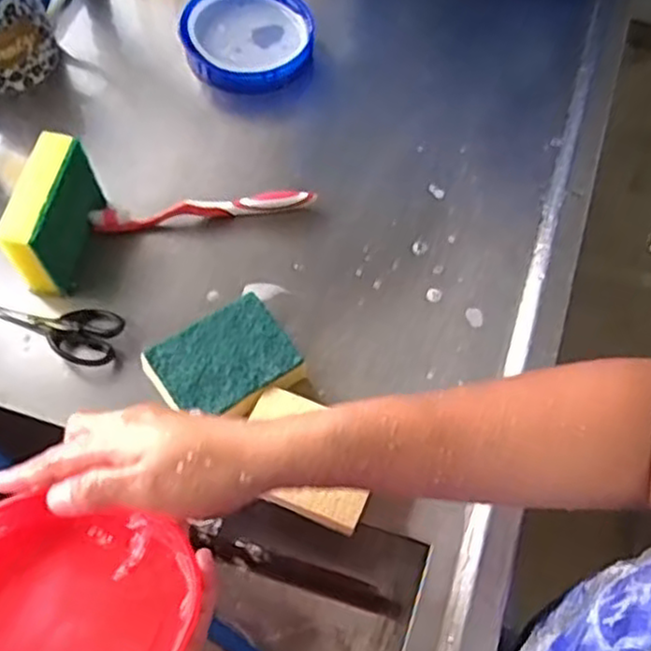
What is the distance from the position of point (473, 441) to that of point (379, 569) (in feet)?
1.25

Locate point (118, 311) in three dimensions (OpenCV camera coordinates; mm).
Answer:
(-165, -10, 597)

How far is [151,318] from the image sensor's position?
0.59m

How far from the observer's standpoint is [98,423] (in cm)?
39.9

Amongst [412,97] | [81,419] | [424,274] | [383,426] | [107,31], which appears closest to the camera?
[383,426]

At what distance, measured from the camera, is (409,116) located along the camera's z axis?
0.69 meters

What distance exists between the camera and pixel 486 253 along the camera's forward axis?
0.62 meters

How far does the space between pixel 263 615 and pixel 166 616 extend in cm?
45.3

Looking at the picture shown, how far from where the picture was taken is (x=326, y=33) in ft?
2.38

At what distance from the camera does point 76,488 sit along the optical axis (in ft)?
1.17

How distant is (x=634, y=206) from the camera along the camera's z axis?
1.94m

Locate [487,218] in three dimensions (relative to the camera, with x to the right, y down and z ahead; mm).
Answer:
(143, -93, 644)

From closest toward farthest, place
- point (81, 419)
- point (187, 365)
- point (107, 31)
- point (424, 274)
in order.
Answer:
point (81, 419), point (187, 365), point (424, 274), point (107, 31)

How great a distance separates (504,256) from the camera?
62.2cm

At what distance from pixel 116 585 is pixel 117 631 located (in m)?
0.03

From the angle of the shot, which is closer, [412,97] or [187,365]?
[187,365]

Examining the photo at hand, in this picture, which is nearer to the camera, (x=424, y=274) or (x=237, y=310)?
(x=237, y=310)

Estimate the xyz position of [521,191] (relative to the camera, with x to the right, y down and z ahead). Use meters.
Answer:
(0.175, -0.118, 0.656)

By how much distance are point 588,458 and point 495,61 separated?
0.47 metres

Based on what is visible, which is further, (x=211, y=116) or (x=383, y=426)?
(x=211, y=116)

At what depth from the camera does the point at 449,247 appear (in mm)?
626

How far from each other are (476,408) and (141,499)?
0.571 ft

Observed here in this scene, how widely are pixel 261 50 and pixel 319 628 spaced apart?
0.60m
